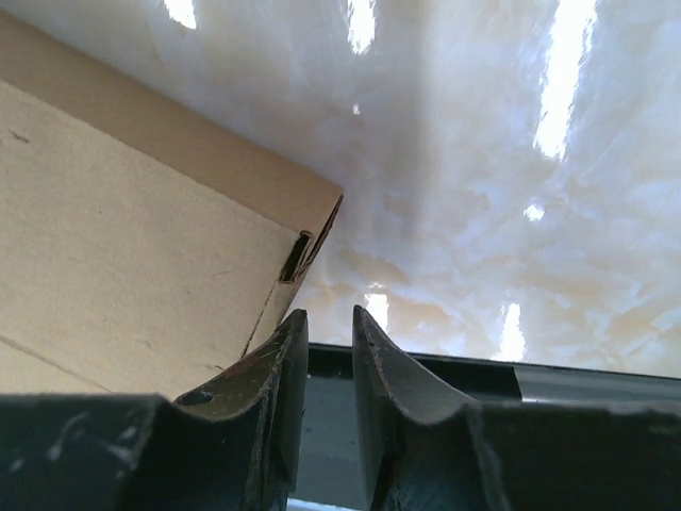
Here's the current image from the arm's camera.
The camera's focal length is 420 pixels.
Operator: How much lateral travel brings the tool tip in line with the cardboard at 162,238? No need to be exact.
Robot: 5 cm left or so.
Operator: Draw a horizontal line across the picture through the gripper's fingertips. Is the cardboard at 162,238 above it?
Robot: Yes.
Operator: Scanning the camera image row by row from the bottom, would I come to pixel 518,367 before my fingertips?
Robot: Yes.
